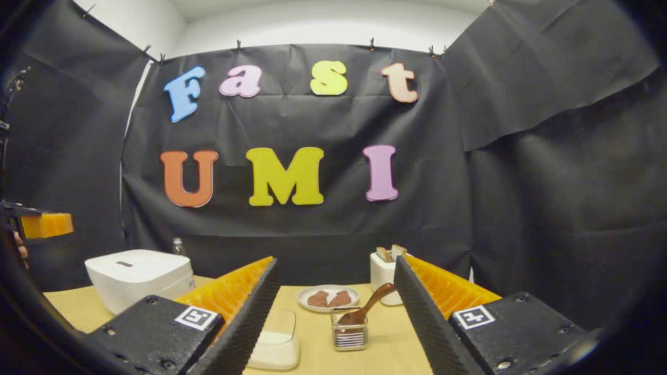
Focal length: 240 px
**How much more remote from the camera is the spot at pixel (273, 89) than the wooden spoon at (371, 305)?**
roughly 665 millimeters

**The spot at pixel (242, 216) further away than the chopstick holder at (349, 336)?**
yes

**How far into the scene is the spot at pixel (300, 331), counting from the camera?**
roughly 503 millimeters

